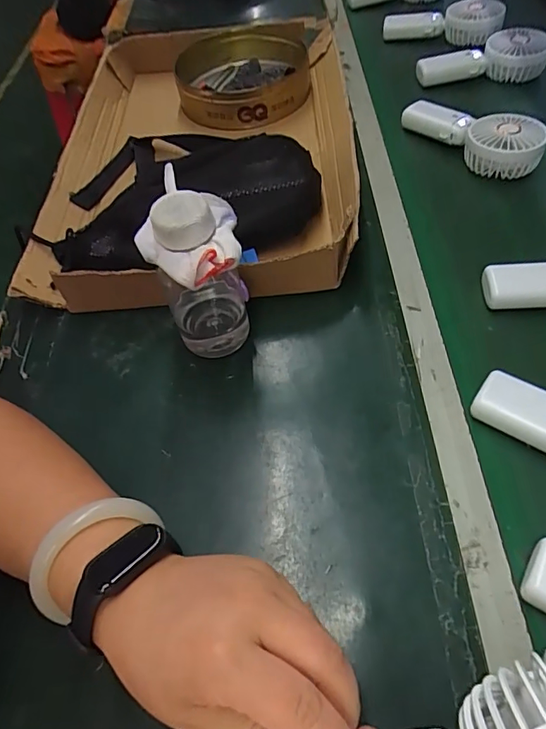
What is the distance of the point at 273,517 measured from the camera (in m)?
0.354

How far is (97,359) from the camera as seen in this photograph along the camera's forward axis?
44.9 centimetres

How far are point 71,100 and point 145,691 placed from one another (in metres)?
1.326

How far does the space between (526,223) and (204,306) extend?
40.4 cm

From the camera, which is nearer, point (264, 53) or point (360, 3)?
point (264, 53)

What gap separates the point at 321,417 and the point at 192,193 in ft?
0.659

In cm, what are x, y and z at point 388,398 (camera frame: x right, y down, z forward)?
(9.7, 2.9, 39.9)

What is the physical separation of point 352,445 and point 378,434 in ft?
0.079

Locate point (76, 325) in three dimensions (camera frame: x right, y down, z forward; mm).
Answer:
(-194, -38, 472)

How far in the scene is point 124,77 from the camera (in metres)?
0.689

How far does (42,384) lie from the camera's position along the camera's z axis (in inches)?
17.31

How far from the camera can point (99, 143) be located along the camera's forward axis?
742 millimetres

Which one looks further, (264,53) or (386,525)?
(264,53)

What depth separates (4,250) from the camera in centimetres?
154.9

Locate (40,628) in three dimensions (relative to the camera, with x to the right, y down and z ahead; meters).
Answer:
(-0.158, 0.180, 0.326)

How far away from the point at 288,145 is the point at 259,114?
0.132 meters

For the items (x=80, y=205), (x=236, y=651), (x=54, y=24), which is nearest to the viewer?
(x=236, y=651)

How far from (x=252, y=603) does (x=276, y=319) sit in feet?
0.966

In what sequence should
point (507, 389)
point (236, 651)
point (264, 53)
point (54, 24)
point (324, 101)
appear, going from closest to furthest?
1. point (236, 651)
2. point (507, 389)
3. point (324, 101)
4. point (264, 53)
5. point (54, 24)

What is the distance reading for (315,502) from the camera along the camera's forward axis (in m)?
0.356

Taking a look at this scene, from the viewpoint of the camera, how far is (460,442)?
1.246 ft

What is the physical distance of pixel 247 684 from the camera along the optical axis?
18.9cm

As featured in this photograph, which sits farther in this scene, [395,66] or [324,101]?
[395,66]
